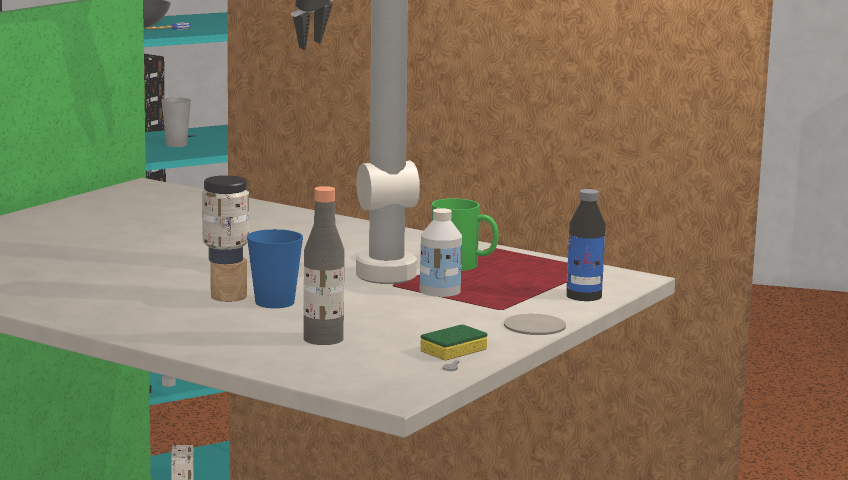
Prompt: does the jar at pixel (225,212) sit further than 6.9 meters away from the lens
Response: No.

Prompt: Of the cup at pixel (274,266) and the spot at pixel (344,178), which one is farther from the camera?
Response: spot at pixel (344,178)

Prompt: From the viewpoint of this shot, is the cylinder at pixel (229,281) under 2 meters away?
Response: No.

